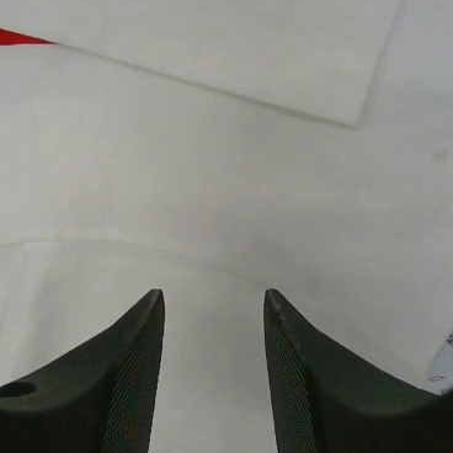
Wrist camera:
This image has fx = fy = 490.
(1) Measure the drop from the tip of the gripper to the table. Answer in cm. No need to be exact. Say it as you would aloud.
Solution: Six centimetres
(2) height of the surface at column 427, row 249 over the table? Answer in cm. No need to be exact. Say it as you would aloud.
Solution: Zero centimetres
